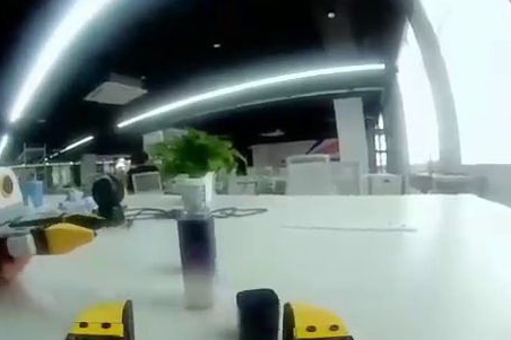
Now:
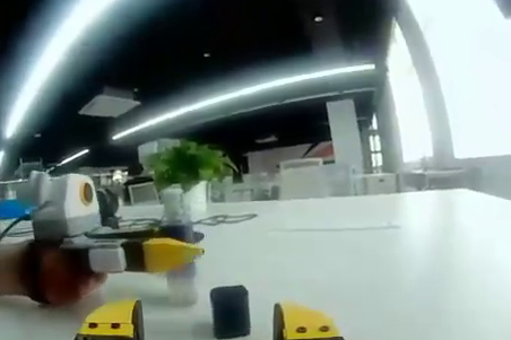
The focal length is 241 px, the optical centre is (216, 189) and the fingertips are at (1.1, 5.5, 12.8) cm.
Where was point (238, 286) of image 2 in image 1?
[264, 289]
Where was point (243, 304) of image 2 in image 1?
[273, 310]
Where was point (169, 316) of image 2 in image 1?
[183, 320]
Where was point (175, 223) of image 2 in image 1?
[196, 217]
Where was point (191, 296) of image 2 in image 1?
[208, 298]
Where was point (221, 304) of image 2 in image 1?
[248, 310]
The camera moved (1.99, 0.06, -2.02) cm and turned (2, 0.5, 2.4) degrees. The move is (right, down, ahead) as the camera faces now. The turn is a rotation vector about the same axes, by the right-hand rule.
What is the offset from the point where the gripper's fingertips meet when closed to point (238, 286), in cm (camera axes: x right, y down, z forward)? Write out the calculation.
Same point in image 1: (264, 289)
Lens distortion: too large to triangulate
Depth by eye ≈ 18.0 cm
Right of the camera ≈ 1.7 cm
Down from the camera ≈ 7.7 cm
Offset = (right, down, depth) - fingertips = (1.7, 7.7, 18.0) - (1.1, 5.5, 12.8) = (0.6, 2.2, 5.2) cm
Between the fingers? no
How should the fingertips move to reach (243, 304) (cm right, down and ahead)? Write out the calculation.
Same point in image 1: (273, 310)
Lens distortion: too large to triangulate
Depth by eye ≈ 16.6 cm
Right of the camera ≈ 2.0 cm
Down from the camera ≈ 8.6 cm
Offset = (right, down, depth) - fingertips = (2.0, 8.6, 16.6) - (1.1, 5.5, 12.8) = (0.9, 3.1, 3.8) cm
Between the fingers? no
